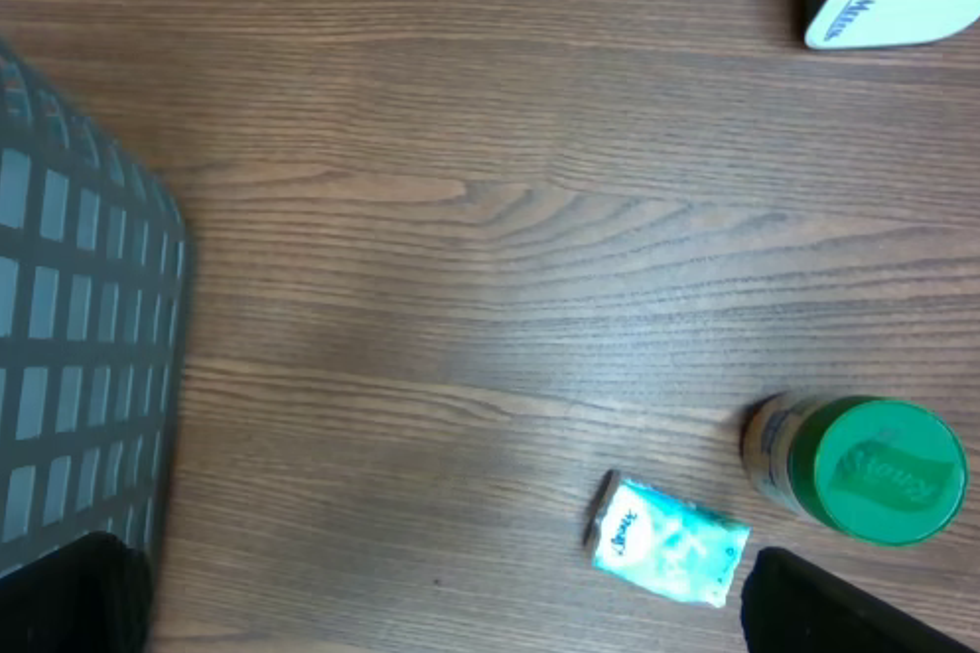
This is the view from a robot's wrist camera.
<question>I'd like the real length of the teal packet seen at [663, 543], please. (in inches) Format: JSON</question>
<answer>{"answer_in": 3.0}</answer>
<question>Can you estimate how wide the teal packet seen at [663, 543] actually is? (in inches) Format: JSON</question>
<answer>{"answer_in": 2.0}</answer>
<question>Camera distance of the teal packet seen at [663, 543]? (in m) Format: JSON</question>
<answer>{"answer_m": 0.343}</answer>
